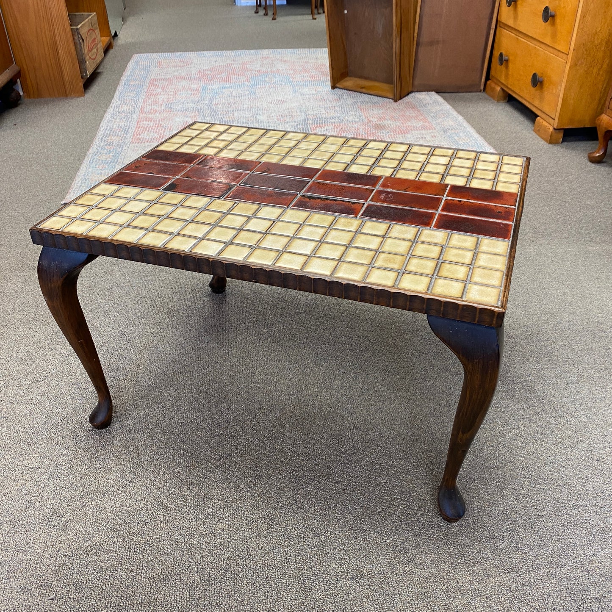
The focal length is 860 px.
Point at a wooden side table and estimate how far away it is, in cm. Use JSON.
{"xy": [309, 240], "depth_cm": 122.6}
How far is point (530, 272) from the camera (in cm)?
169.1
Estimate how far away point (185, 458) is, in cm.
135.1
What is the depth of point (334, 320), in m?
1.594
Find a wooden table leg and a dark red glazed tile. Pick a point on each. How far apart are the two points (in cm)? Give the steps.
Wooden table leg: pixel (471, 400), depth: about 117.5 cm
Dark red glazed tile: pixel (474, 225), depth: about 124.3 cm
Gap in the image plane: about 24.5 cm
Depth gap = 124.3 - 117.5 = 6.8 cm
Total distance = sqrt(gap in the image plane^2 + depth gap^2) = sqrt(24.5^2 + 6.8^2) = 25.4 cm
